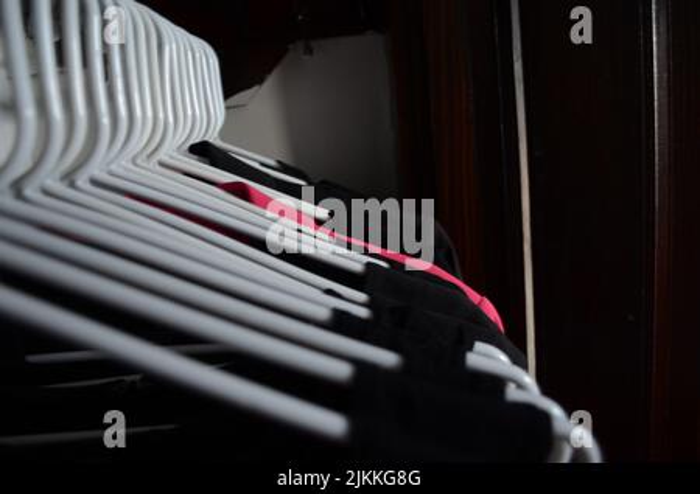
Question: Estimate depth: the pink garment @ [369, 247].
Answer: 43.6 centimeters or so.

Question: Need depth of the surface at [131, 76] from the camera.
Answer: Somewhere near 35.6 centimeters.

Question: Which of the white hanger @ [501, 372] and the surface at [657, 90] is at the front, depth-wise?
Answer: the white hanger @ [501, 372]

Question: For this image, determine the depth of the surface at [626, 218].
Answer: Close to 58.5 centimeters.

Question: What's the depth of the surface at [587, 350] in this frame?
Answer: 63.4 centimeters.

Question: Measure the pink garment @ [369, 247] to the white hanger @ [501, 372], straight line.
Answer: Close to 18.9 centimeters.

